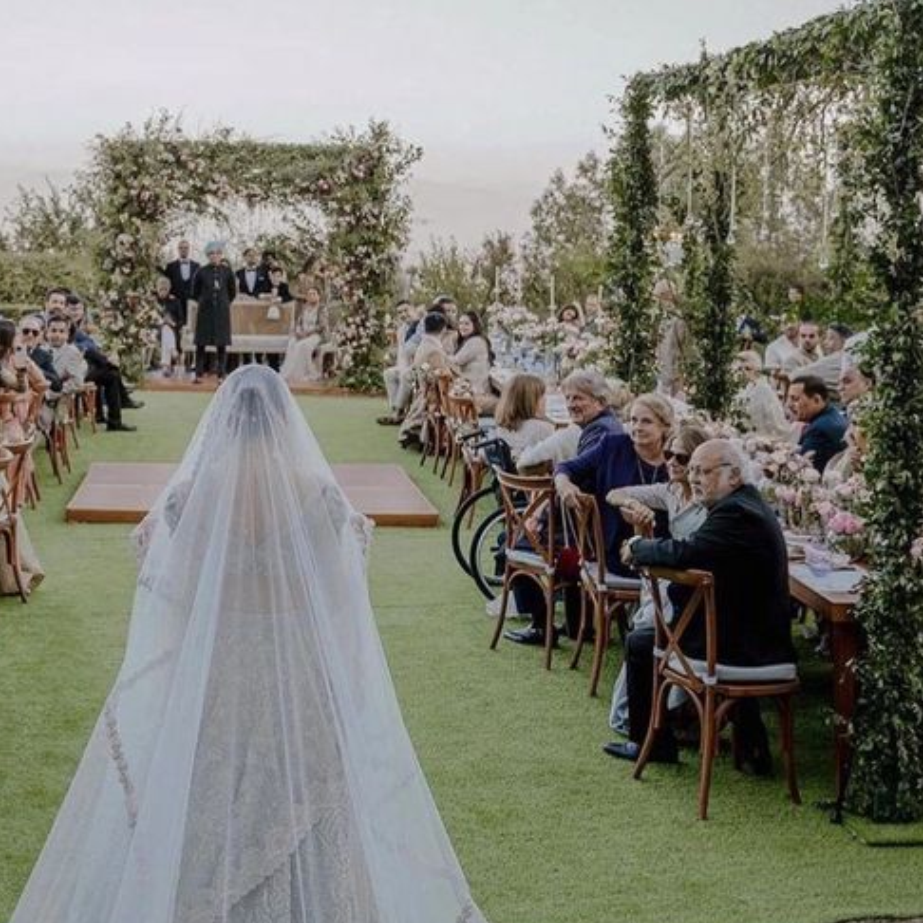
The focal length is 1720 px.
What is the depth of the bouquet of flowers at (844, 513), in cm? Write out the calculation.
Opposite edges: (852, 474), (858, 561)
True span ≈ 32.0 cm
Apparent span = √((858 - 852)² + (561 - 474)²) = 87 px
Depth = focal length · true span / apparent span = 1720 · 32.0 / 87 = 632.6 cm
